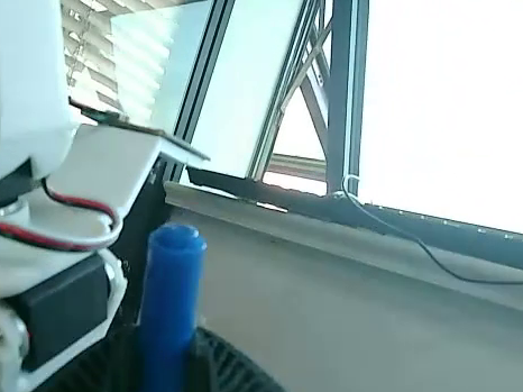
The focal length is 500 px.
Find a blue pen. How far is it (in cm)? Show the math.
Pixel: (166, 276)
Endpoints: (140, 366), (184, 372)
Size in the image = sqrt((184 - 140)^2 + (372 - 366)^2) = 44 px
Real size ≈ 1.1 cm
Depth = focal length * real size / size in the image = 500 * 1.1 / 44 = 12.5 cm
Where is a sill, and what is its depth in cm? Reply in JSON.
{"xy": [394, 254], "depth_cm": 45.3}
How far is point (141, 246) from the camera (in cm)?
74.6
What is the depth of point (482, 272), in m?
0.399
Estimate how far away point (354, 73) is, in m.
0.915
